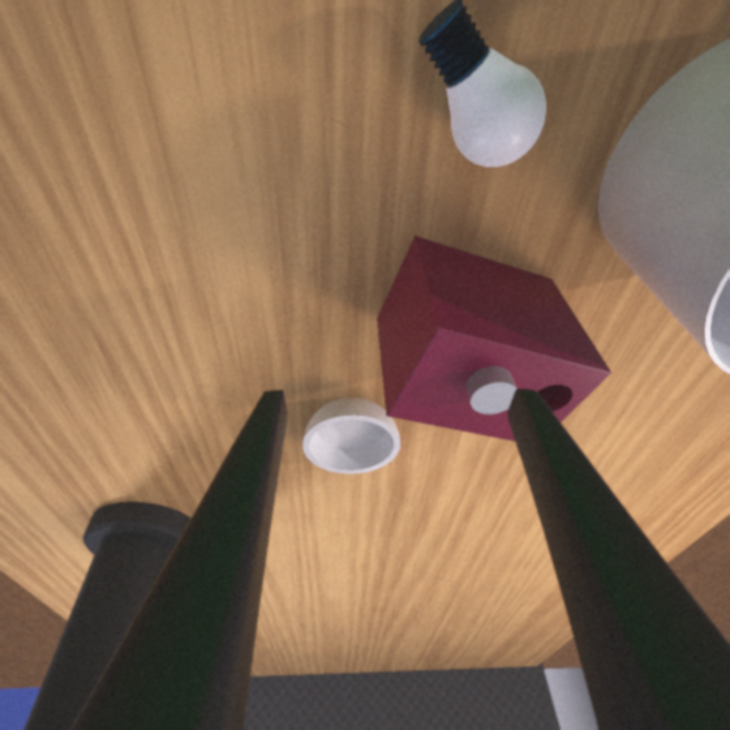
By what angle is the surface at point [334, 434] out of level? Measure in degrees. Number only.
0
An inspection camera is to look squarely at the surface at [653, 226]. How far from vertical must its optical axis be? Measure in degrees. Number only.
90
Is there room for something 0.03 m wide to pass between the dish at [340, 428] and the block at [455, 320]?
Yes
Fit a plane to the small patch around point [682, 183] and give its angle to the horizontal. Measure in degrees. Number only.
90
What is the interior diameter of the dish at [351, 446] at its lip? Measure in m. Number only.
0.05
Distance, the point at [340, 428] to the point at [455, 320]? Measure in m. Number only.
0.15
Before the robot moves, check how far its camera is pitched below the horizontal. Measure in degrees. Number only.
46
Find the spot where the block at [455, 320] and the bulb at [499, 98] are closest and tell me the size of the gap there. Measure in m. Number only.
0.04
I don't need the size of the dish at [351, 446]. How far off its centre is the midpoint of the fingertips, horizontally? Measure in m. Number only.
0.15
